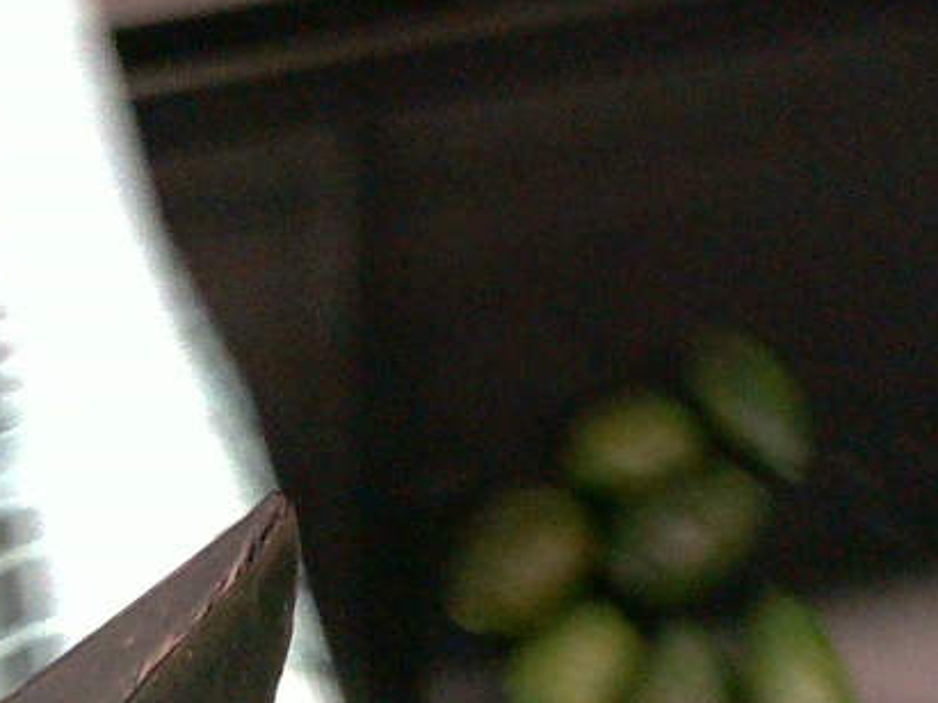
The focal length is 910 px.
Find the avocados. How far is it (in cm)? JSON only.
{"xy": [651, 555], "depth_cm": 47.8}
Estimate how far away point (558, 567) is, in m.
0.48
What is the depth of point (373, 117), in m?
0.77
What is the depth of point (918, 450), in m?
0.54
